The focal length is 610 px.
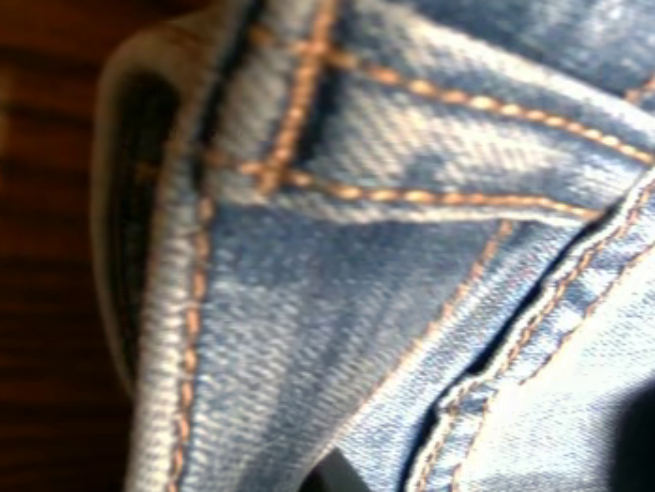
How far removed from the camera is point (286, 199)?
0.207 ft

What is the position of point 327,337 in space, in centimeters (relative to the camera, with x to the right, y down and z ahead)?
(0.0, 1.1, 7.5)

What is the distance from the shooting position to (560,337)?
0.360 ft

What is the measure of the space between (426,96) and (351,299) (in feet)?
0.082

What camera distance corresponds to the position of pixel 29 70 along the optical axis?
0.197 ft

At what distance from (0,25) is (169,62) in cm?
1.7

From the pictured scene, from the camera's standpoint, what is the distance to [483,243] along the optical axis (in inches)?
3.44

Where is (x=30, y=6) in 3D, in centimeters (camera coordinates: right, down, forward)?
(-3.0, -2.4, 5.8)

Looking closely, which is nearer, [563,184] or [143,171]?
[143,171]

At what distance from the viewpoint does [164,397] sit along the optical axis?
0.063m

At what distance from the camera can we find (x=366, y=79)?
0.062 metres

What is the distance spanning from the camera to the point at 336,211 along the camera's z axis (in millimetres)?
67

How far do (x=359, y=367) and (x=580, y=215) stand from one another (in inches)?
1.66

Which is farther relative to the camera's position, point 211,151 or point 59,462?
point 59,462

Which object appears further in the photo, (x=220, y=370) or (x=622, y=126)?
(x=622, y=126)

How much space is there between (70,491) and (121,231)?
0.042 meters

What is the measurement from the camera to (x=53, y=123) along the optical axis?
0.209 ft

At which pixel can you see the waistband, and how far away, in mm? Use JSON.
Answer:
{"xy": [205, 258], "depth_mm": 62}
